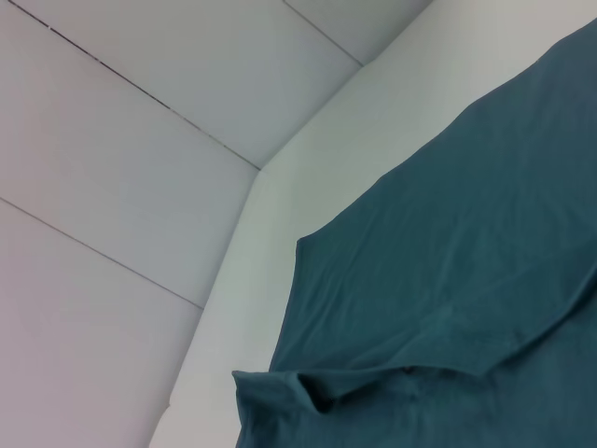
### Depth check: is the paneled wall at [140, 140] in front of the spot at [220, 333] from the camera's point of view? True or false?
False

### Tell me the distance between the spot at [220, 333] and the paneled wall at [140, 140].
About 48.2 cm

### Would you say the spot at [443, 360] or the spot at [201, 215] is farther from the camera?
The spot at [201, 215]

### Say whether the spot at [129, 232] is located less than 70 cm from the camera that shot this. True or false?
False

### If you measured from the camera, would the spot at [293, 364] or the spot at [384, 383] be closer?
The spot at [384, 383]

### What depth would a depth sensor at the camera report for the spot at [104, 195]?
About 109.5 cm

